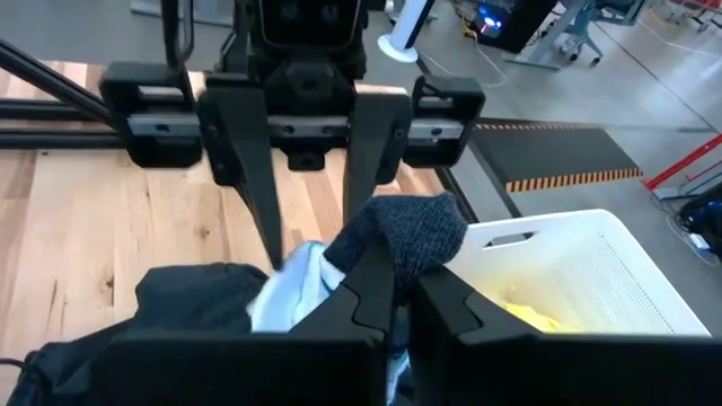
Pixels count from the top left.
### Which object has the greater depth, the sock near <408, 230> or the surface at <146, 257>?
The surface at <146, 257>.

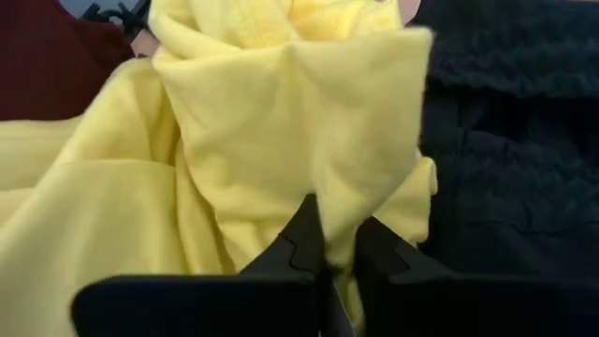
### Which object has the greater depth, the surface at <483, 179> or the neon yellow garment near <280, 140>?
The surface at <483, 179>.

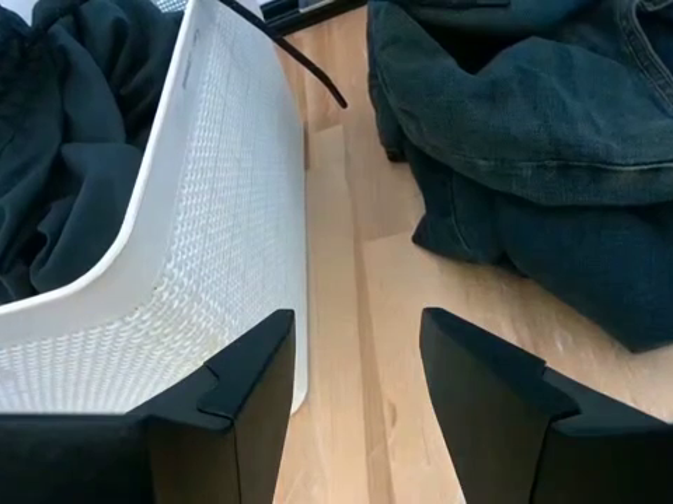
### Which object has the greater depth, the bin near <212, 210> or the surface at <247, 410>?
The bin near <212, 210>.

